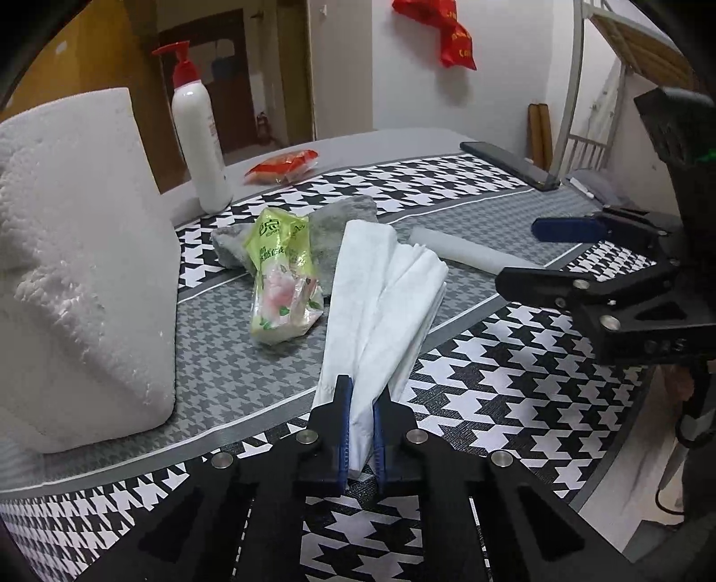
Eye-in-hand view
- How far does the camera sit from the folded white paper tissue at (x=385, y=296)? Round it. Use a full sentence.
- The distance from the camera to the folded white paper tissue at (x=385, y=296) is 14cm.
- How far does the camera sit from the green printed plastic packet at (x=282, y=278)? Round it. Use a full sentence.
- The distance from the camera to the green printed plastic packet at (x=282, y=278) is 13cm.
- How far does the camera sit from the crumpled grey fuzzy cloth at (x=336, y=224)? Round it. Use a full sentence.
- The distance from the camera to the crumpled grey fuzzy cloth at (x=336, y=224) is 18cm.
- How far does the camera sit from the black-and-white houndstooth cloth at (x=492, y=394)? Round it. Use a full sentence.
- The distance from the camera to the black-and-white houndstooth cloth at (x=492, y=394) is 13cm.
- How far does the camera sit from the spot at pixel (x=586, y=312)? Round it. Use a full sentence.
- The distance from the camera to the spot at pixel (x=586, y=312) is 8cm.
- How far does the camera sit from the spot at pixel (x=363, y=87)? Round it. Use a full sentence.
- The distance from the camera to the spot at pixel (x=363, y=87) is 100cm.
